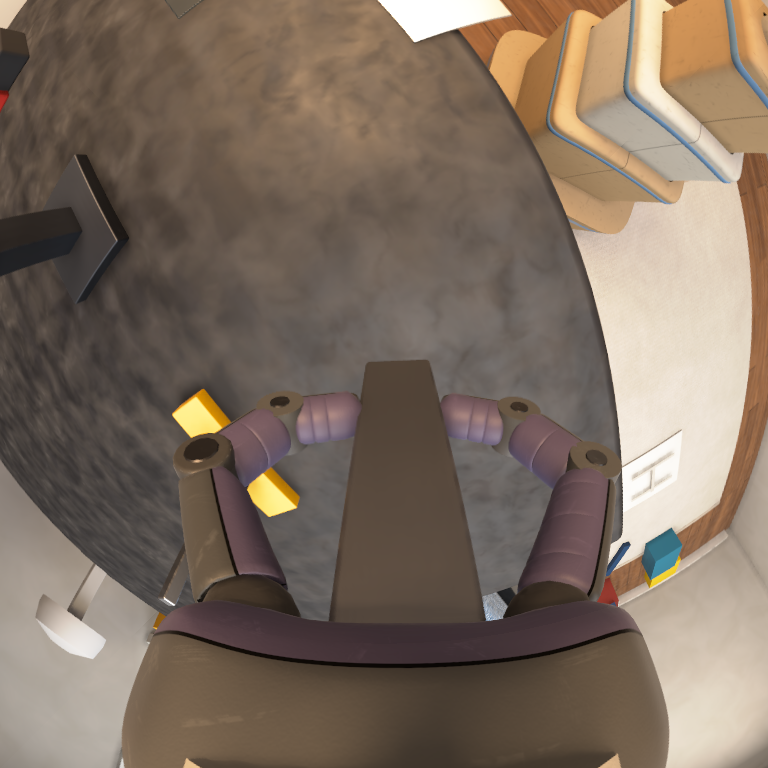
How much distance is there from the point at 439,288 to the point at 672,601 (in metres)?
3.80

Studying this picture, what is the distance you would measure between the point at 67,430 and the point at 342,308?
1.540 ft

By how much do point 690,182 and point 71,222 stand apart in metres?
1.68

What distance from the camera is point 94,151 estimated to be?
0.561 feet

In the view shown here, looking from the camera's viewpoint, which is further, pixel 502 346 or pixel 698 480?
pixel 698 480

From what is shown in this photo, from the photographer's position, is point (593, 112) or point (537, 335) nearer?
point (537, 335)

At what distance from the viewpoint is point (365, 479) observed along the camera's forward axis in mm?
85

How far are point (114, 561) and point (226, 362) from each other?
721 mm

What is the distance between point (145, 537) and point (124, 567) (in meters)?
0.27

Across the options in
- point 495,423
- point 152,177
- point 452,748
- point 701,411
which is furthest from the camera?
point 701,411

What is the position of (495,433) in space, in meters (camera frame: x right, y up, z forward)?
(0.038, -0.017, 0.108)

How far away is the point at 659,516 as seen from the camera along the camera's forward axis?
156.3cm

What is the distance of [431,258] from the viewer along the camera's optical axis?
9.06 inches

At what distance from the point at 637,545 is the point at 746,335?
1.62 metres

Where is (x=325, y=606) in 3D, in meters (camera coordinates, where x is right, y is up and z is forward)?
(-0.105, -0.399, 0.493)

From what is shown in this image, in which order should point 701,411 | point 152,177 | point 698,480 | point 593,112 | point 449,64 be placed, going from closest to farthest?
point 449,64, point 152,177, point 593,112, point 701,411, point 698,480

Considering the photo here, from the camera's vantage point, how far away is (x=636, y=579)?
204.6cm

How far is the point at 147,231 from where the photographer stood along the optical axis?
21.6cm

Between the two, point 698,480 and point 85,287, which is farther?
point 698,480

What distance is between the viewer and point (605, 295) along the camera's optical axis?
3.141ft

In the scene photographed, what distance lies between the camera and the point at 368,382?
13.4 centimetres

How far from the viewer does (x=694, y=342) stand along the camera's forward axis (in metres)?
1.01

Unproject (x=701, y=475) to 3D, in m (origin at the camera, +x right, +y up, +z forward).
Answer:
(2.094, -0.603, 1.400)
